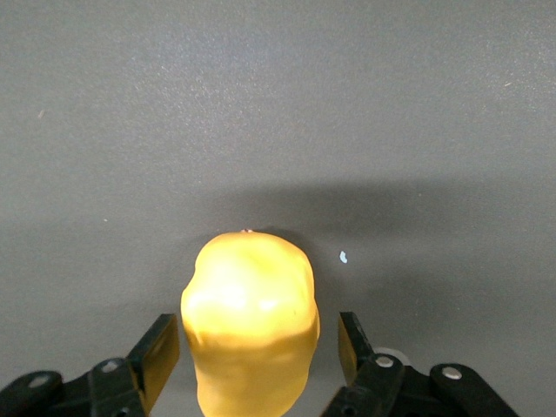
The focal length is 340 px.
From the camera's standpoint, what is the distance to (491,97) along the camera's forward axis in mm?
161

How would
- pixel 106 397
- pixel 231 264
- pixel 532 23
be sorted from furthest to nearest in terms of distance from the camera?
pixel 532 23 → pixel 231 264 → pixel 106 397

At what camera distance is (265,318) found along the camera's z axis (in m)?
0.125

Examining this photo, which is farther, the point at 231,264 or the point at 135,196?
the point at 135,196

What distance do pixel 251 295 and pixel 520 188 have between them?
145 mm

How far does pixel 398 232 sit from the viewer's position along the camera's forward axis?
17.1cm

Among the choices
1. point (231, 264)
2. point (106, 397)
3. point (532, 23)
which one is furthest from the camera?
point (532, 23)

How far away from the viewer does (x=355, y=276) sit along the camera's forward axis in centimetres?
17.4

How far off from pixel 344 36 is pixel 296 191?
0.248 ft

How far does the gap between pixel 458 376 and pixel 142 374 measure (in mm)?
103

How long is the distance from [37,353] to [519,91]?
28.2 cm

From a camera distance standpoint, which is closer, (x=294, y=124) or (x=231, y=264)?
(x=231, y=264)

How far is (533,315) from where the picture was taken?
0.177 meters

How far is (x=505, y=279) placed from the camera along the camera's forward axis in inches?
6.85

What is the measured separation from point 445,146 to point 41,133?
0.199 m

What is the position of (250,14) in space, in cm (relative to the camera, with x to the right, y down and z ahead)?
(-1.3, -9.0, 15.7)

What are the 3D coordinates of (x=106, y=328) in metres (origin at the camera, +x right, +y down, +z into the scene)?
(-0.092, 0.065, 0.180)

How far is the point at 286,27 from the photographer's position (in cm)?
15.8

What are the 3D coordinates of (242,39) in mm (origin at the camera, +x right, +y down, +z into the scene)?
(-17, -79, 159)

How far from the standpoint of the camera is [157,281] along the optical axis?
176 mm

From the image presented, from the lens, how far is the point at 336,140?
16.5 cm
